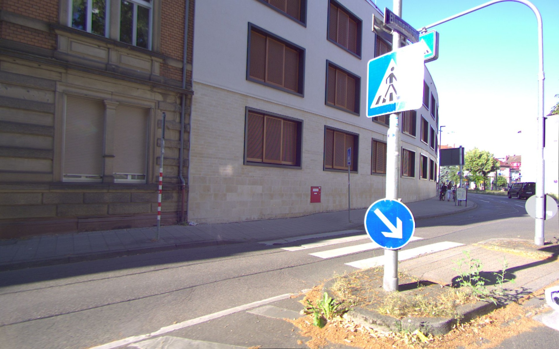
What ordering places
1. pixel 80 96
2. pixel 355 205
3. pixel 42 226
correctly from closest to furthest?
pixel 42 226
pixel 80 96
pixel 355 205

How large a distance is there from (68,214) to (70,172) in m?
1.08

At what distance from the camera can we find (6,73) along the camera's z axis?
257 inches

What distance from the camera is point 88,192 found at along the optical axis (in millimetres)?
7540

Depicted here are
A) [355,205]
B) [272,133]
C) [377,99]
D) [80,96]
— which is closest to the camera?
[377,99]

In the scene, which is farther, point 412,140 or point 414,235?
point 412,140

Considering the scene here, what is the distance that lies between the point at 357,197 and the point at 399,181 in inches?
235

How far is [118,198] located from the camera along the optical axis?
7.95m

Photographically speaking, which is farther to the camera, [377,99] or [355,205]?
[355,205]

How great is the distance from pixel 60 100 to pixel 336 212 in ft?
33.3

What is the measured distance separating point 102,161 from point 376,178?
14146mm

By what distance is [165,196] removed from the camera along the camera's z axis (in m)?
8.75

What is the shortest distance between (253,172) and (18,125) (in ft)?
21.6

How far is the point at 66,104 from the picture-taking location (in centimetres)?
745

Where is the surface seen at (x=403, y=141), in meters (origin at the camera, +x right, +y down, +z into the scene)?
(8.66, -2.42, 20.42)

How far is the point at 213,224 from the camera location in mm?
9390

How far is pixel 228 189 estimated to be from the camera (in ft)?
33.2

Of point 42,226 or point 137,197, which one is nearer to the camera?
point 42,226

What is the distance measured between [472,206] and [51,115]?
22160 mm

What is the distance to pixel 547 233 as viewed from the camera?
8.39 m

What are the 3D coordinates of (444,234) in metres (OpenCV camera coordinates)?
(4.75, 1.62, 8.37)

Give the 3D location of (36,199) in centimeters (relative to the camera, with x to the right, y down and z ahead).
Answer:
(-589, 52, 689)

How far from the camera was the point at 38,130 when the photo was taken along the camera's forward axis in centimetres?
688
